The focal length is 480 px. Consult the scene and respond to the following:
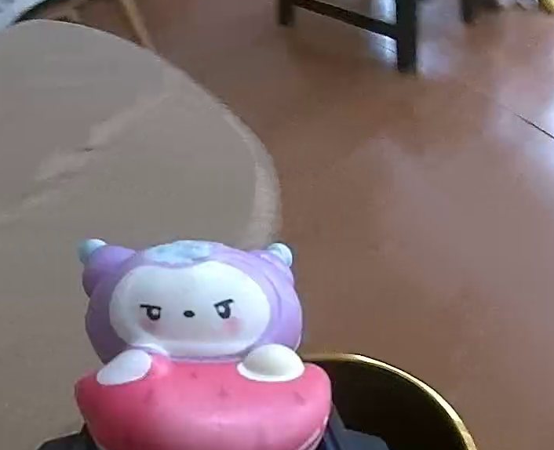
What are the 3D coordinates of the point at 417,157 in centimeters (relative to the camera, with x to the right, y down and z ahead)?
(25.6, -12.6, 84.6)

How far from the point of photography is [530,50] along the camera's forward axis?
3.353 feet

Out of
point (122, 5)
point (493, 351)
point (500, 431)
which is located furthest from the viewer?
point (122, 5)

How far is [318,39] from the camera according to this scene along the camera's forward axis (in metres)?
1.149

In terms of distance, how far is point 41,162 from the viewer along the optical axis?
289 mm

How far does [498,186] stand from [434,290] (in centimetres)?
24.7

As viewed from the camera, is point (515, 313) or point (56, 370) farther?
point (515, 313)

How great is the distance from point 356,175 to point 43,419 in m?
0.725

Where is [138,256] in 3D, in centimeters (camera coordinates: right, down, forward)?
(-3.3, 0.7, 11.1)

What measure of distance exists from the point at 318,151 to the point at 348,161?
0.207 ft

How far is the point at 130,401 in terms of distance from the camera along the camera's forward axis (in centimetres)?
8.3

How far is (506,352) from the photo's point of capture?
59.9 centimetres

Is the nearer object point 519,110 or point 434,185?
point 434,185

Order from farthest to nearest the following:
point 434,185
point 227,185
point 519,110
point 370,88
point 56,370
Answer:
point 370,88 > point 519,110 > point 434,185 > point 227,185 > point 56,370

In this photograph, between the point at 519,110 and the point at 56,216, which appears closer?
the point at 56,216

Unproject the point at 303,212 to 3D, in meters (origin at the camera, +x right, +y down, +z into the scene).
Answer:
(0.044, -0.022, 0.806)

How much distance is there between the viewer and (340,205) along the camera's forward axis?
0.802m

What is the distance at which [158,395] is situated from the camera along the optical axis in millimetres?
85

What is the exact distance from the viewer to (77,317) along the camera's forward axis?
208mm

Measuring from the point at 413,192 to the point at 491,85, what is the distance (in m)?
0.384

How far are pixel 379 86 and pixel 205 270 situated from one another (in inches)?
37.99

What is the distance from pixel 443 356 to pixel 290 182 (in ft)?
1.320

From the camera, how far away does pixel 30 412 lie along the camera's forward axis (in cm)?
17.9
